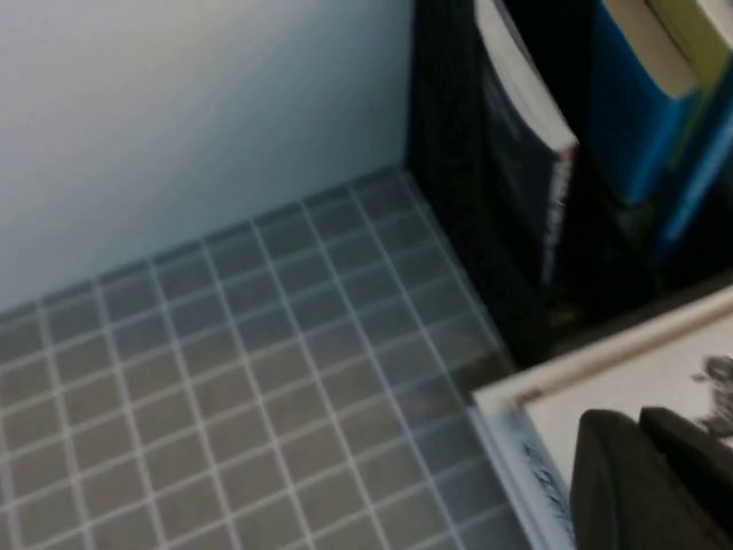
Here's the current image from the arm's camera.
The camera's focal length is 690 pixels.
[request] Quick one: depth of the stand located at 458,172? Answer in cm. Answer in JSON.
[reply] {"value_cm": 55.7}
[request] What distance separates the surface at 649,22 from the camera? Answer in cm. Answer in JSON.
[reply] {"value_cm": 44.1}
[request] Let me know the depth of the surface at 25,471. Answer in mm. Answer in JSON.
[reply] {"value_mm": 558}
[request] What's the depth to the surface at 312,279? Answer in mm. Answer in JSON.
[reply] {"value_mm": 646}
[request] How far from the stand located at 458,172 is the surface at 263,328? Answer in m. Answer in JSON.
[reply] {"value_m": 0.220}
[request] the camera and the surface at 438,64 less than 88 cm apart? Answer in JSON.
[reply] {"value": true}
